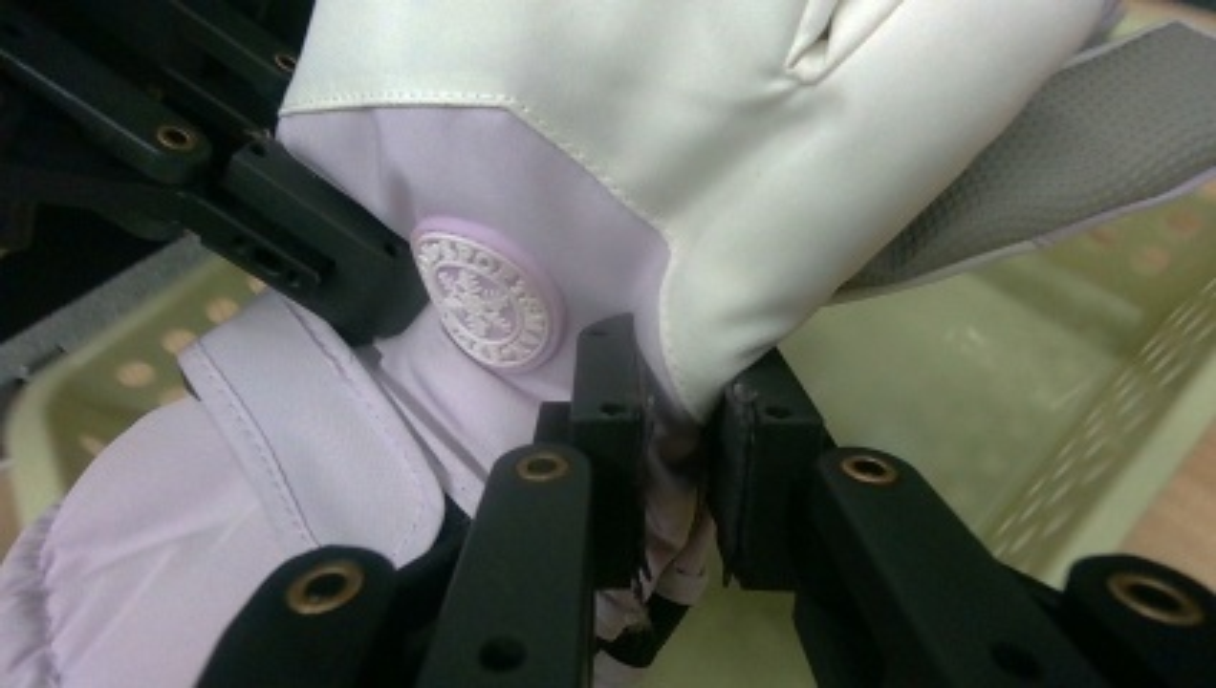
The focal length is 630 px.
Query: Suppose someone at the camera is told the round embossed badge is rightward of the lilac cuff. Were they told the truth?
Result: yes
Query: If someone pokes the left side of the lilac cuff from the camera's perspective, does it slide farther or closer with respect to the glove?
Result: closer
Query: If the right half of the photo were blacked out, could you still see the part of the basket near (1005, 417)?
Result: no
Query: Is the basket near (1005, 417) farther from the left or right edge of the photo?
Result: left
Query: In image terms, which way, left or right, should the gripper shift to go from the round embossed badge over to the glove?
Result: right
